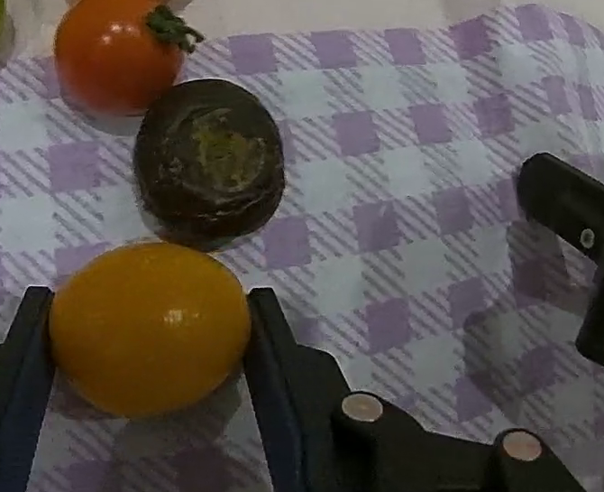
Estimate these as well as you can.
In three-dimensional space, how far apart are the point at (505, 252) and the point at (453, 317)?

Around 1.1 inches, point to point.

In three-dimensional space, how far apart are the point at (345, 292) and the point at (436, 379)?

Around 1.5 inches, point to point.

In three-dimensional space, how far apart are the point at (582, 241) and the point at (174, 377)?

Around 4.5 inches, point to point.

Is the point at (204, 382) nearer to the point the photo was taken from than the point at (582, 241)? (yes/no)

Yes

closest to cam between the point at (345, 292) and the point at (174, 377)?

The point at (174, 377), by the look of it.

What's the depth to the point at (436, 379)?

Depth: 6.0 inches.

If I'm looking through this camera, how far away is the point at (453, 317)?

Roughly 6.1 inches from the viewpoint.

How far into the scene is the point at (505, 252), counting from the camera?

Close to 6.5 inches.

